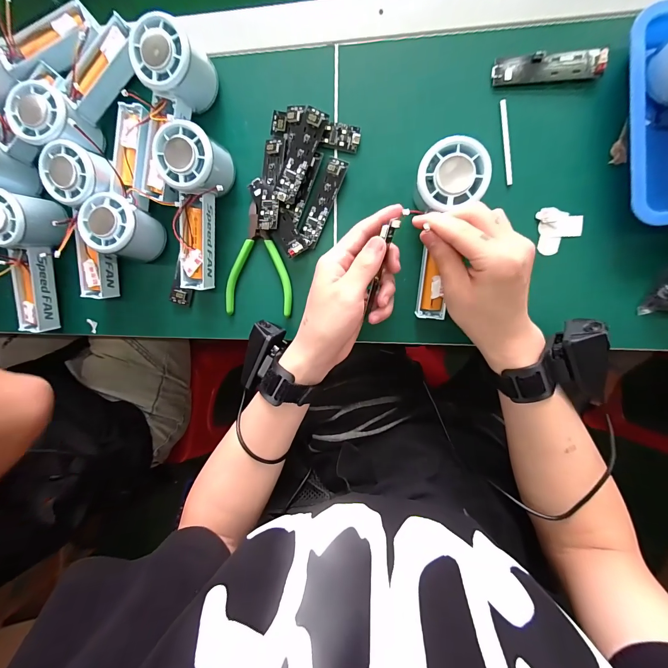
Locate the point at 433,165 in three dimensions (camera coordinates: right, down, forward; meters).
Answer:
(0.083, -0.140, 0.260)

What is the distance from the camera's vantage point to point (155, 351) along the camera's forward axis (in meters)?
0.56

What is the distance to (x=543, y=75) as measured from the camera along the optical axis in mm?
286

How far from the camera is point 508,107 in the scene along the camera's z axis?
0.29 metres

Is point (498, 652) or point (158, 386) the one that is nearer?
point (498, 652)

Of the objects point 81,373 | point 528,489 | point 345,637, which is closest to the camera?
point 345,637

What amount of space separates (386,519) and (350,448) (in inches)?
4.04

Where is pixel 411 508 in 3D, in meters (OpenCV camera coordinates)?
(0.072, 0.164, 0.294)

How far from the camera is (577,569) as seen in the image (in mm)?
275

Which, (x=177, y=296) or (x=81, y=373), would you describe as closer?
(x=177, y=296)

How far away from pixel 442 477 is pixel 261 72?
0.48 m

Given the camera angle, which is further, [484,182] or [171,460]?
[171,460]

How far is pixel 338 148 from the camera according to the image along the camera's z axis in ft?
1.05

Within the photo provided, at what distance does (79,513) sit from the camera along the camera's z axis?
0.47m

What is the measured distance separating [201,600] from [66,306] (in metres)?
0.37

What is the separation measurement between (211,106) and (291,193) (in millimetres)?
131

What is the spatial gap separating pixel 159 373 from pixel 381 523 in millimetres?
483

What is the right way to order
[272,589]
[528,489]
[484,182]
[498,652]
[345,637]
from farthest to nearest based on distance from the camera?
[528,489] → [484,182] → [272,589] → [345,637] → [498,652]

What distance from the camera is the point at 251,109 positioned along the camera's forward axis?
0.33 meters

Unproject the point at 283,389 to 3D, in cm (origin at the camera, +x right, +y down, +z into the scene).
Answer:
(-4.5, 4.9, 27.9)

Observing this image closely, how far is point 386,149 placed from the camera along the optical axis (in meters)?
0.32

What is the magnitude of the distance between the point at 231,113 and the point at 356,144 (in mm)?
140

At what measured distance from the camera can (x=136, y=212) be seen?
0.31 meters
